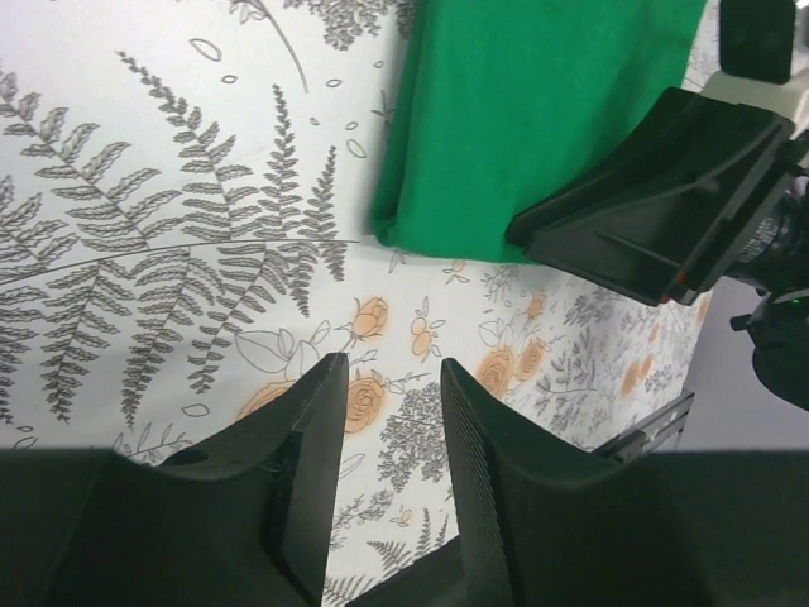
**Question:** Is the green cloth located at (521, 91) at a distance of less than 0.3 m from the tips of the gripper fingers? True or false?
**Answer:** true

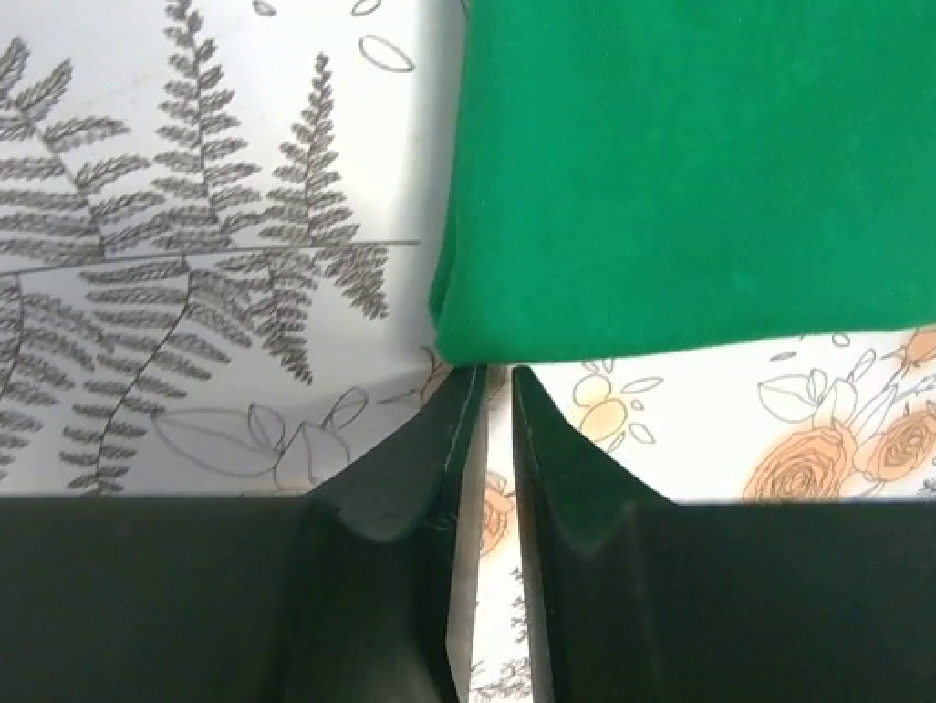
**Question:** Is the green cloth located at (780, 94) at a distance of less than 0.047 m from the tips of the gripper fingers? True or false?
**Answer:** false

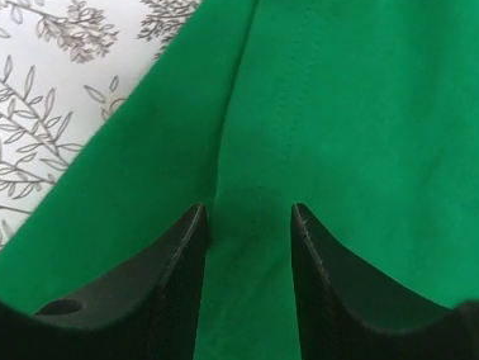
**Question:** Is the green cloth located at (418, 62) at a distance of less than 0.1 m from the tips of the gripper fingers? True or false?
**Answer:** true

